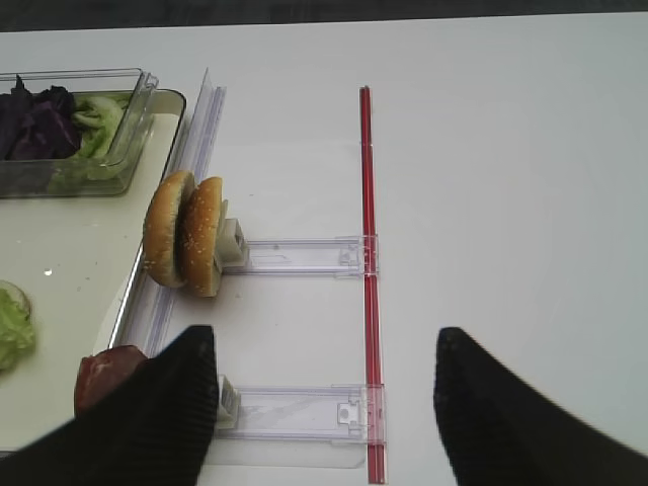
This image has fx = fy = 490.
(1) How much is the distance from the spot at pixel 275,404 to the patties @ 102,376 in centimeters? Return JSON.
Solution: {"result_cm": 11.3}
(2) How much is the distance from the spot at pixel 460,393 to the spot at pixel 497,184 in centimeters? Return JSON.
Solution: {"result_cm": 38.7}
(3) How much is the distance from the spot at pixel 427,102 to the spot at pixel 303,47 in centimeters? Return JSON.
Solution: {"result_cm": 17.9}
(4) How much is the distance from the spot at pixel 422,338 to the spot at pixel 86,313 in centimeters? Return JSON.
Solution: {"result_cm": 26.1}
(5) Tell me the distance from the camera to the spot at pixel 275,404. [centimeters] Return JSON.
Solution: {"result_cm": 34.1}
